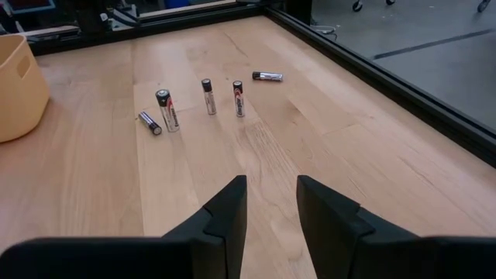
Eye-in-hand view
[request] To bring the black frame rail at 467,132 within the gripper's grasp, should the gripper travel toward the camera image's left side?
[reply] no
[request] If things can only be pushed rightward in the camera's view, which of the black frame rail at 467,132 or the silver battery at 260,76 should be pushed to widen the gap between them?
[reply] the black frame rail
[request] In a camera coordinate system whose z axis points into the scene, would the silver battery at 260,76 sit at a higher z than the black frame rail at 467,132?
[reply] yes
[request] Using a heat-style depth colormap where near is light and far is dark, would the silver battery at 260,76 or the black frame rail at 467,132 be the darker patch? Answer the black frame rail at 467,132 or the silver battery at 260,76.
[reply] the silver battery
